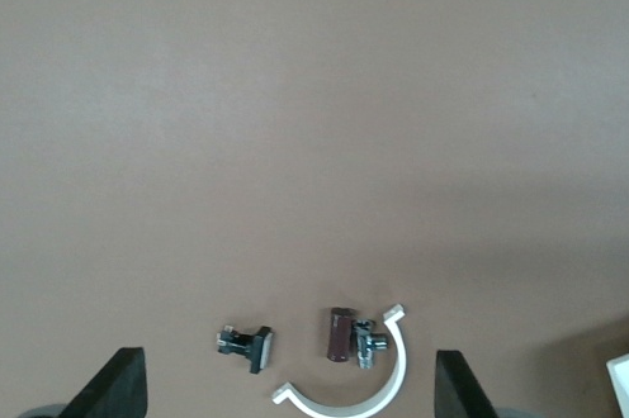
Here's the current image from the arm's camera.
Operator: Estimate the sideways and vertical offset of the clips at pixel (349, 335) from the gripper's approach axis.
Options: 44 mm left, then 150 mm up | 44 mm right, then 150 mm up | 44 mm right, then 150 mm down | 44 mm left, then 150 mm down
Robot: 44 mm right, then 150 mm down
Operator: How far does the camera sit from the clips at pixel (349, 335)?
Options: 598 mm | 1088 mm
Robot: 598 mm
